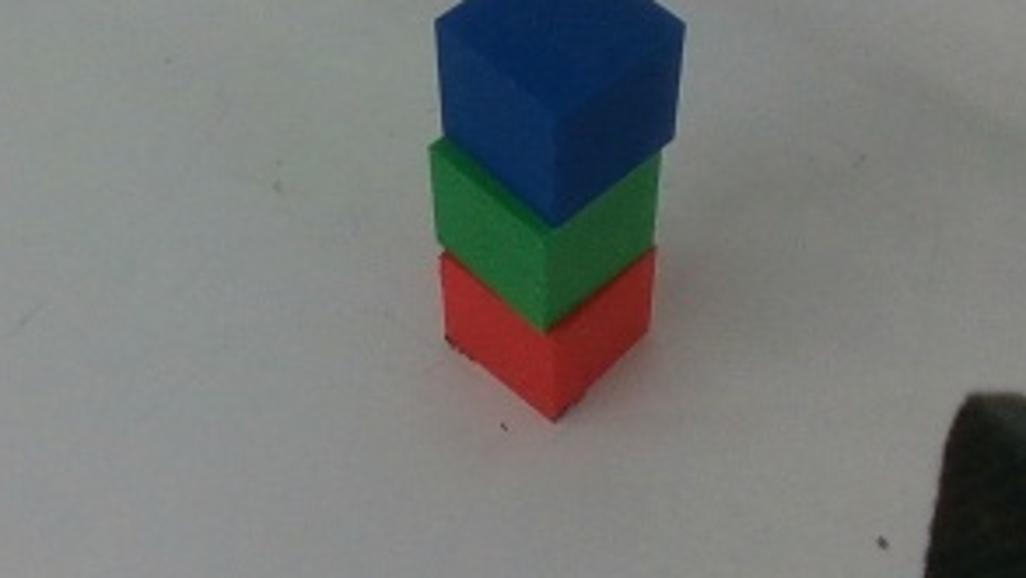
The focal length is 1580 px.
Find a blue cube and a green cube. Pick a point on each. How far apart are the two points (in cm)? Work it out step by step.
Blue cube: at (558, 43), depth ~ 43.4 cm
Green cube: at (544, 264), depth ~ 46.5 cm
Difference in the image plane ~ 6.4 cm
Depth difference = 46.5 - 43.4 = 3.1 cm
Total distance = sqrt(difference in the image plane**2 + depth difference**2) = sqrt(6.4**2 + 3.1**2) = 7.1 cm
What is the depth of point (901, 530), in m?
0.49
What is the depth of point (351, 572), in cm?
49.9
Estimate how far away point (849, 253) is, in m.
0.56
